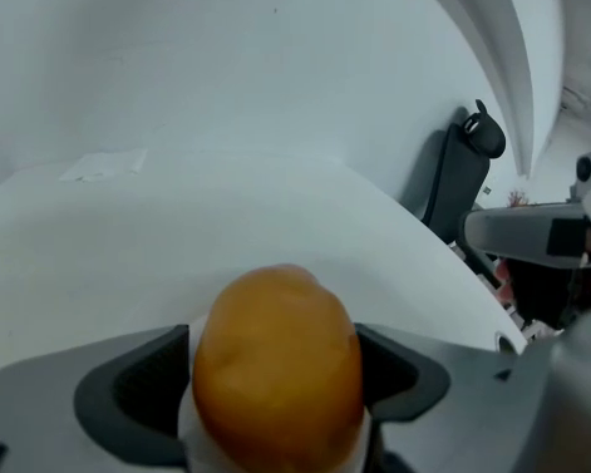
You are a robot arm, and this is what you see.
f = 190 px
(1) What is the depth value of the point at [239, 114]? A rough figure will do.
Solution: 316 mm
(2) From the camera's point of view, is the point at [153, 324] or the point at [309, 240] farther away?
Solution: the point at [309, 240]
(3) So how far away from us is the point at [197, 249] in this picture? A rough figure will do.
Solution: 158 mm
